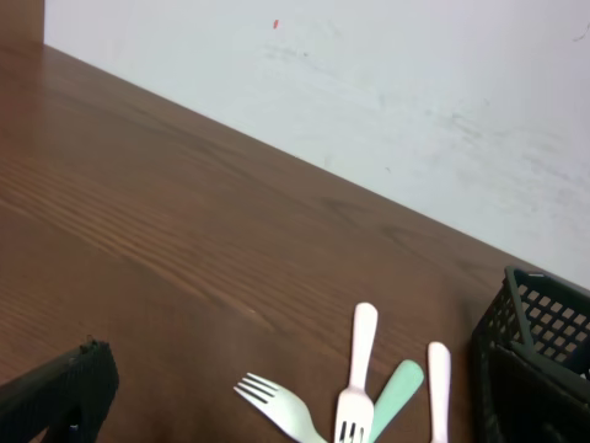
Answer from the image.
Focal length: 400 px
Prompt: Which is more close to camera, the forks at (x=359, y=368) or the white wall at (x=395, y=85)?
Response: The forks

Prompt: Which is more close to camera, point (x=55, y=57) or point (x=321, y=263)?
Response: Point (x=321, y=263)

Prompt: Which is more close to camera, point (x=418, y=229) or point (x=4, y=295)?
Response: Point (x=4, y=295)

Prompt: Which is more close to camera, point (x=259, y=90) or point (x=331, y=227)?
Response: Point (x=331, y=227)

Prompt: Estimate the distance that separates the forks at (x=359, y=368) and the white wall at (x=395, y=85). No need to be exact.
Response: 374 mm

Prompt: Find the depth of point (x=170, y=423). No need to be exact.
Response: 243 mm

